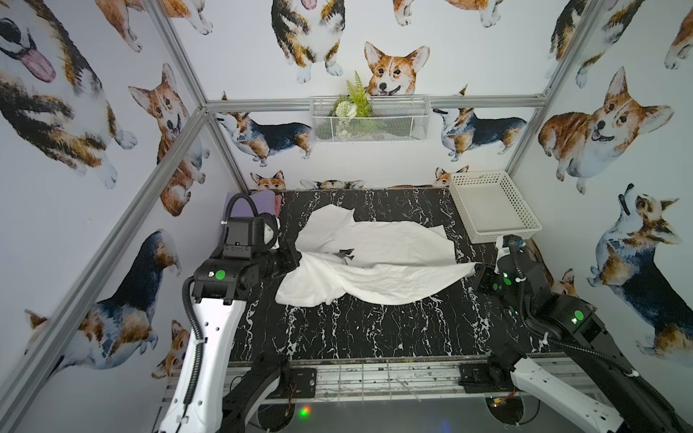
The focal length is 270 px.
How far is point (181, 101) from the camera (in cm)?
83.9
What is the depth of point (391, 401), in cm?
73.3
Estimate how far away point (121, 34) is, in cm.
63.5
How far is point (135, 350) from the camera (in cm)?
64.7
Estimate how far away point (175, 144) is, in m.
0.79
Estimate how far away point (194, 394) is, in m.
0.37
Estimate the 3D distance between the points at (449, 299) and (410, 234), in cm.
29.9
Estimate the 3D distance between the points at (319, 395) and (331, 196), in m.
0.75
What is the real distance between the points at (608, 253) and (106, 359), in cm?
125.4
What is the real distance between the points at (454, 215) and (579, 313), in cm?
71.1
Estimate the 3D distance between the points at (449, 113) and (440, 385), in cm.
89.7
